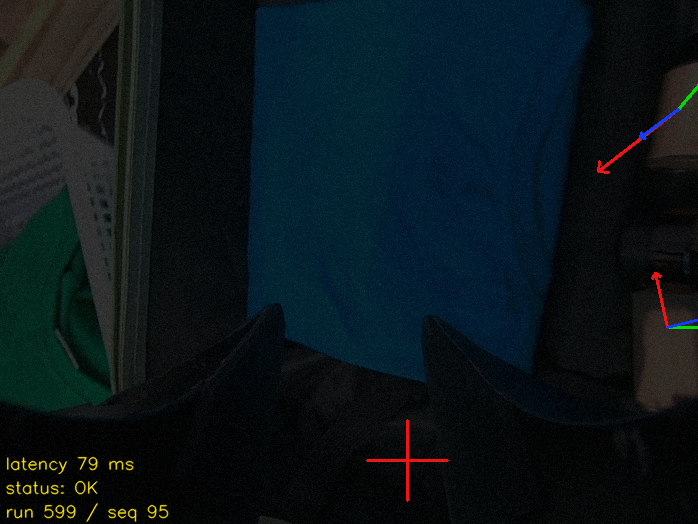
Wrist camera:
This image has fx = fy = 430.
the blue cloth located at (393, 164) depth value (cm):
27
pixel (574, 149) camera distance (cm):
25
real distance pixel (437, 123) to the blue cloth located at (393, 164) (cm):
4
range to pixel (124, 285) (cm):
25
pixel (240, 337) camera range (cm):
11
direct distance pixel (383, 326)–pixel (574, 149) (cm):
16
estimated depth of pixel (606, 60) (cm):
24
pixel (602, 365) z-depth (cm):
25
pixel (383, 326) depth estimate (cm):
28
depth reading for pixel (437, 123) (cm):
26
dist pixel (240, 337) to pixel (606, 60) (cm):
26
